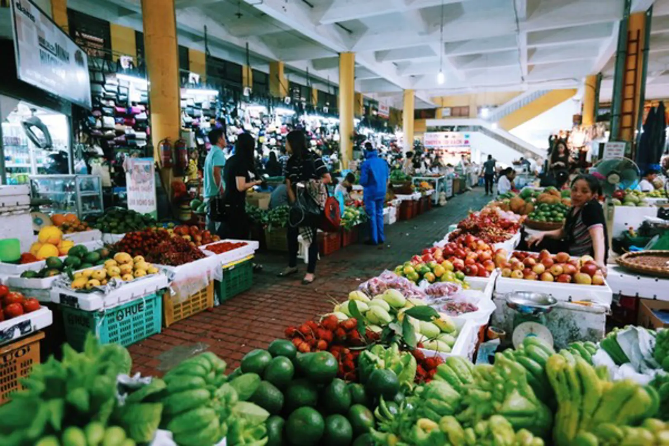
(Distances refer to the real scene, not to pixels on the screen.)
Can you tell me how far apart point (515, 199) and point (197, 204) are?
5.75 m

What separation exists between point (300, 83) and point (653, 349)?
1872 centimetres

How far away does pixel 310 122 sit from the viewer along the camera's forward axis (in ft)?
51.3

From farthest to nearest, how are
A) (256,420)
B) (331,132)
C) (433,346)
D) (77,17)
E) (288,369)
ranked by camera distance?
1. (331,132)
2. (77,17)
3. (433,346)
4. (288,369)
5. (256,420)

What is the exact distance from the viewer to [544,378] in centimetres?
128

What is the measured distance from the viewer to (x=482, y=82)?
64.3ft

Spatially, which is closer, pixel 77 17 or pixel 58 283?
pixel 58 283

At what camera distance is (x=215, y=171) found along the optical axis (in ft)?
19.4

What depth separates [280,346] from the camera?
1828 mm

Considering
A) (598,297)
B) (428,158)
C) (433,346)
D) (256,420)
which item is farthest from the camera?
(428,158)

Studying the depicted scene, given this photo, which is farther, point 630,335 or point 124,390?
point 630,335

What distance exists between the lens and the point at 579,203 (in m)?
4.26

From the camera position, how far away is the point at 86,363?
3.43 ft

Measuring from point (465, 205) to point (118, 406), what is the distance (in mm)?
15219

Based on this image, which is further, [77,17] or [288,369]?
[77,17]

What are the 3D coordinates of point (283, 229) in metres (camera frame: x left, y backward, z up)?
(0.90, -7.41, -0.12)

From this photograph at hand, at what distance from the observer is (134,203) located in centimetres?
675

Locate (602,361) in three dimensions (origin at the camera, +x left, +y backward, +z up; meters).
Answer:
(-0.96, -1.51, -0.49)

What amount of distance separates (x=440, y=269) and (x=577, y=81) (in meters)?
19.7

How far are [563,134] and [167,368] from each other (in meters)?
18.0

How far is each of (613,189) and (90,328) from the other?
23.0 feet

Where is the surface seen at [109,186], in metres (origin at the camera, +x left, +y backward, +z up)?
(4.46, -8.39, 0.72)

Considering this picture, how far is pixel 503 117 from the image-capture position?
91.9 ft
